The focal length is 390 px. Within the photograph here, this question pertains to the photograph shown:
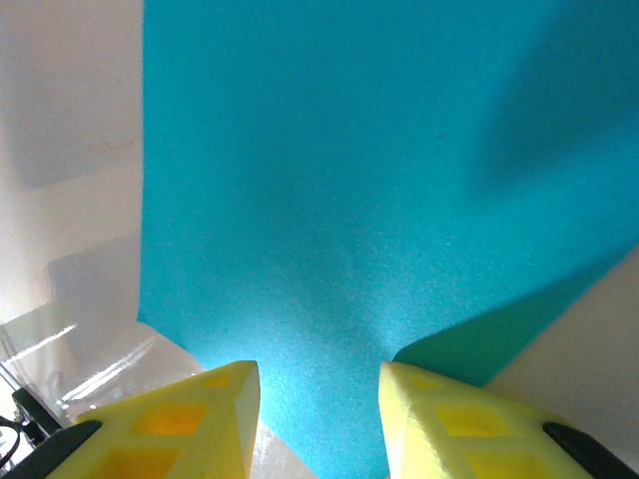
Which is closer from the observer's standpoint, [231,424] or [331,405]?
[231,424]

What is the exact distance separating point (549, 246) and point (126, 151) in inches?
4.37

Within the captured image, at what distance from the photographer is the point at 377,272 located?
0.079m

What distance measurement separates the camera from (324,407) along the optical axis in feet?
0.355

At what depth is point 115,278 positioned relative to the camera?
15.5cm

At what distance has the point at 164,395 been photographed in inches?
2.87

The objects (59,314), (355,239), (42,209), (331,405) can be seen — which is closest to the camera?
(355,239)

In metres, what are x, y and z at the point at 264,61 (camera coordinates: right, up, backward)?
(-0.010, 0.034, -0.074)

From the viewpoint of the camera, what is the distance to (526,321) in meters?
0.068

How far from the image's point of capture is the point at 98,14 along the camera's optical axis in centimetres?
9.8

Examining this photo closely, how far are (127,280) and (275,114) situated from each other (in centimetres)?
10.5

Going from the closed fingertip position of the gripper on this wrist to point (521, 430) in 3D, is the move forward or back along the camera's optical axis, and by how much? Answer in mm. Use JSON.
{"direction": "back", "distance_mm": 32}

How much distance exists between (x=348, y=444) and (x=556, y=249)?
8.2 cm

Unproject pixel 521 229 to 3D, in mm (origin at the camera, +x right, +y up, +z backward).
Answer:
(32, 2, -62)

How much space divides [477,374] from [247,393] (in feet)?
0.149

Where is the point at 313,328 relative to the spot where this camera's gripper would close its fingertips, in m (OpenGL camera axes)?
(-0.002, 0.011, -0.004)

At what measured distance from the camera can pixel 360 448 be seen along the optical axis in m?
0.109

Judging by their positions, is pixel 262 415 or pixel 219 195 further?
pixel 262 415

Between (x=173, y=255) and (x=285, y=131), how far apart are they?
6.3cm

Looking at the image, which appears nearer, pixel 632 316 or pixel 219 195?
pixel 632 316

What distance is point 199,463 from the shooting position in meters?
0.054

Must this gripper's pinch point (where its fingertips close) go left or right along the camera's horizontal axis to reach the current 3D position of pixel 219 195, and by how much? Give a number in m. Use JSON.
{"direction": "left", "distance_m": 0.026}

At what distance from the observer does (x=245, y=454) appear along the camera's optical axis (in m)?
0.076

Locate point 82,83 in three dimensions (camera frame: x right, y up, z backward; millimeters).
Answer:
(-69, 46, -114)

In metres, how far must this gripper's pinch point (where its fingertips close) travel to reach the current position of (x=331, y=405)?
0.017

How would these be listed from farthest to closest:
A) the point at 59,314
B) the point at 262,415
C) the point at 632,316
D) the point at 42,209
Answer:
the point at 59,314 → the point at 42,209 → the point at 262,415 → the point at 632,316

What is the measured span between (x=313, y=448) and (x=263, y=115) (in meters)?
0.102
